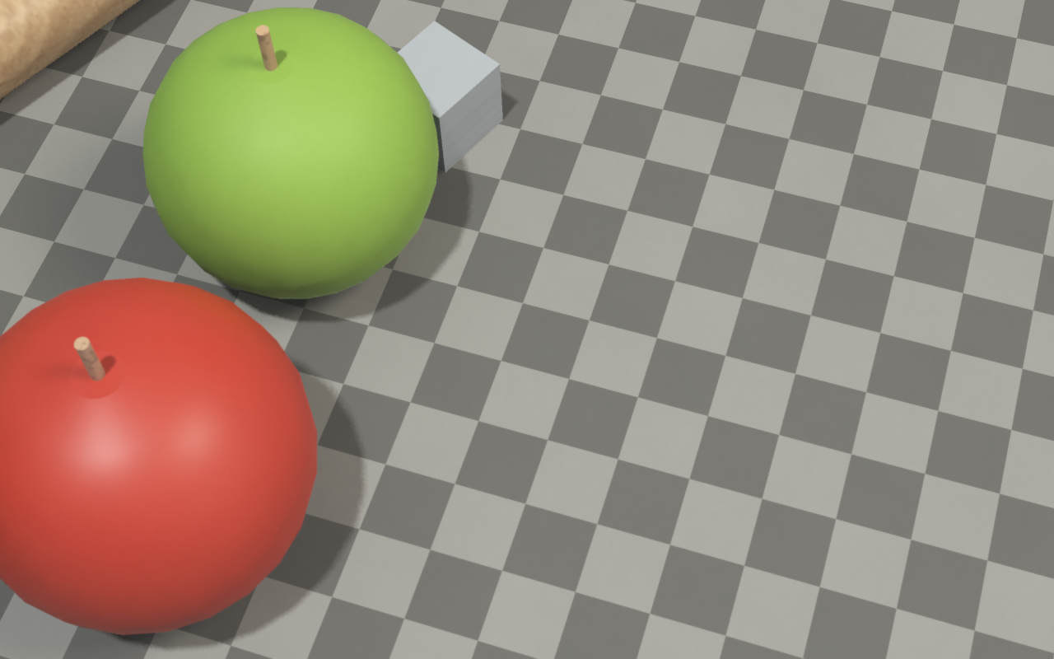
Estimate the camera's range to the cube located at (455, 90). 34.6 cm.
Depth to point (584, 436), please. 32.4 cm.
So how far away from us is point (288, 419) in this picture? 27.9 cm.
How much more remote from the camera is point (65, 75) than point (979, 515)? 6.3 cm.
What depth would a depth sensor at the camera report for point (298, 163)? 29.9 cm.
Which is closest to the camera between point (567, 357) and point (78, 468)? Point (78, 468).
